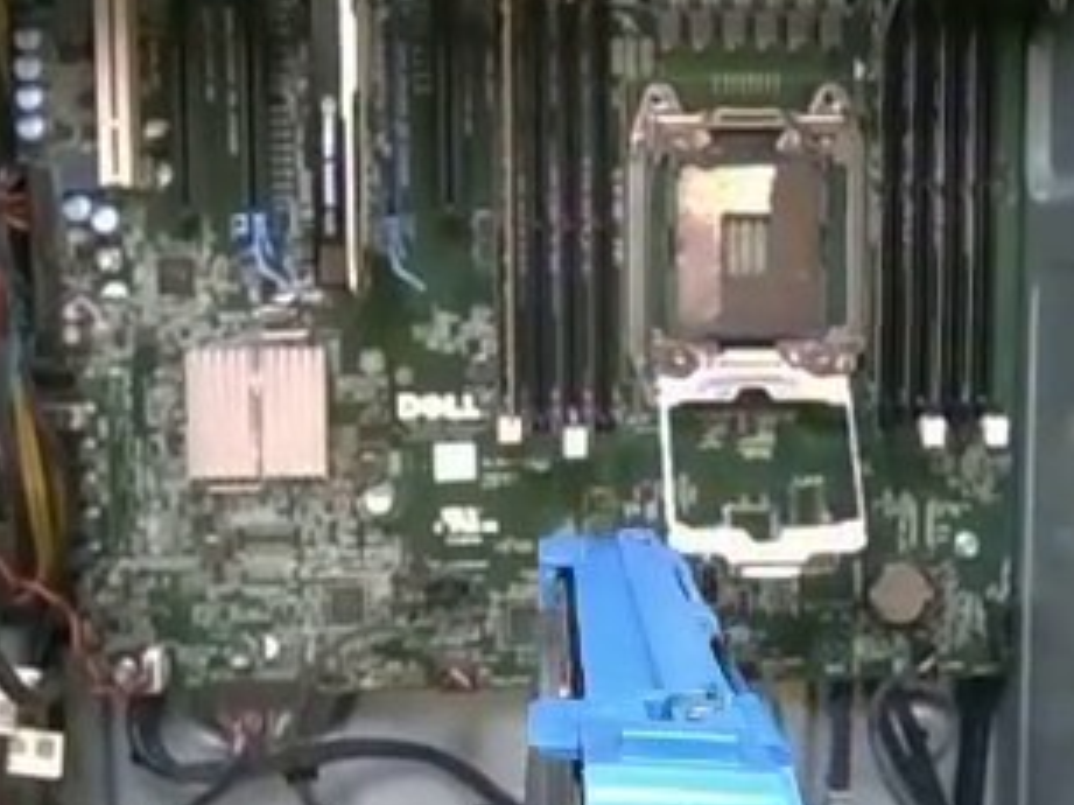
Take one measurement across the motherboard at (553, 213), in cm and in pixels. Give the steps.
Actual span ≈ 30.8 cm
Edge pixels: (38, 232), (1017, 197)
Apparent span = √((1017 − 38)² + (232 − 197)²) = 980 px
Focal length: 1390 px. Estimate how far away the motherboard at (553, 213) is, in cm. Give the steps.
Depth = focal length × actual span ÷ apparent span = 1390 × 30.8 ÷ 980 = 43.7 cm
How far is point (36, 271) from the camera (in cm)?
41.4
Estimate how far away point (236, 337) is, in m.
0.436
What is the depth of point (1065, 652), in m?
0.426
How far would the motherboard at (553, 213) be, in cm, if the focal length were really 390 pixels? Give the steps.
Depth = focal length × actual span ÷ apparent span = 390 × 30.8 ÷ 980 = 12.3 cm
